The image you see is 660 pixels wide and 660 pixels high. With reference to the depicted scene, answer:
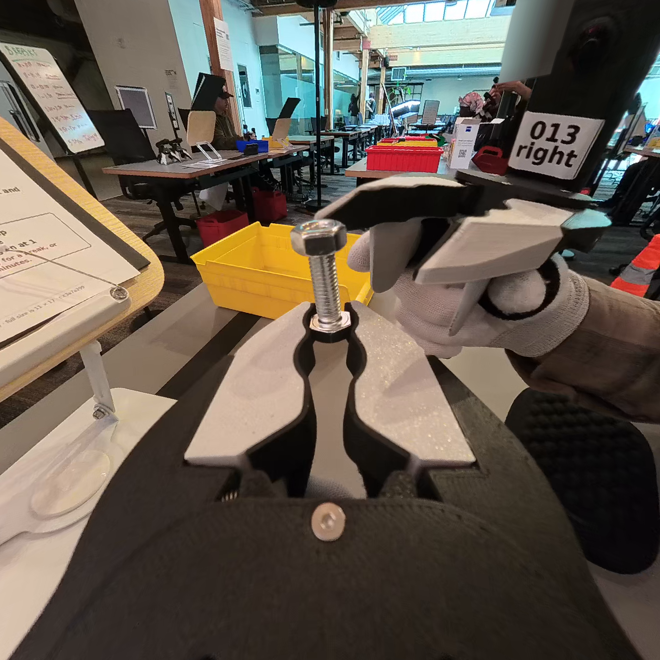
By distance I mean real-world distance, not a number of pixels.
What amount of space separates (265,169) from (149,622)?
146.66 inches

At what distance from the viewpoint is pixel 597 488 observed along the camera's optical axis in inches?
9.99

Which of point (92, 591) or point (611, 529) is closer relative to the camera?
point (92, 591)

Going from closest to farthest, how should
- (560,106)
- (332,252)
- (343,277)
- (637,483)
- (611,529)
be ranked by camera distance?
(332,252), (560,106), (611,529), (637,483), (343,277)

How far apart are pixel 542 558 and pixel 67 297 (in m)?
0.306

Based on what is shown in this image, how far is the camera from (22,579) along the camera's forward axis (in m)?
0.221

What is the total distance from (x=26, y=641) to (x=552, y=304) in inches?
9.24

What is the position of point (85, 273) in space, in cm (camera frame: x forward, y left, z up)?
(23.5, 20.8, 4.8)

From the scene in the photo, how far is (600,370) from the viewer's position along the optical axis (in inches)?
8.64

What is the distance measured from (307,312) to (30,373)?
0.216 m

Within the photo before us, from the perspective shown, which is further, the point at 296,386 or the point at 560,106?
the point at 560,106

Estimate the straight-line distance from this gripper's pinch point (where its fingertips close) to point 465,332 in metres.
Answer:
0.091

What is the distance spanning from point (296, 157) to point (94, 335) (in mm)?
3921

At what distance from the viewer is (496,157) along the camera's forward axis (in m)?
2.019

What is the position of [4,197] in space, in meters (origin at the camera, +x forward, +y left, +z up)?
(0.224, 0.262, 0.107)

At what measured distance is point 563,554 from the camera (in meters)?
0.048

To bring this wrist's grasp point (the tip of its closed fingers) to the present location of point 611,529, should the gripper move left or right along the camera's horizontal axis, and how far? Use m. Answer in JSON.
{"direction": "right", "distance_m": 0.235}

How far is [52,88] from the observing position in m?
1.067

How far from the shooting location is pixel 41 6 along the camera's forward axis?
4554 millimetres

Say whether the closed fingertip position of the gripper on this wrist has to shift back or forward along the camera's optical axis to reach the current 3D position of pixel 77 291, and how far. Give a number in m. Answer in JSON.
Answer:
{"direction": "forward", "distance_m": 0.083}

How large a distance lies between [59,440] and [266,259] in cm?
47.4

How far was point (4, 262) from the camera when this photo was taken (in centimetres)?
20.6

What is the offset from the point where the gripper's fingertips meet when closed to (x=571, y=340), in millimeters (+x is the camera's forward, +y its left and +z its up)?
(67, -182, -18)

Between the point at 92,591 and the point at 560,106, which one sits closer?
the point at 92,591

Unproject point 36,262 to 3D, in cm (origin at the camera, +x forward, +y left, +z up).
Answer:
(21.8, 23.1, 5.3)

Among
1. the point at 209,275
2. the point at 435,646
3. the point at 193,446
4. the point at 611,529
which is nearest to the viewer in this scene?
the point at 435,646

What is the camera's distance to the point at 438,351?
0.195 metres
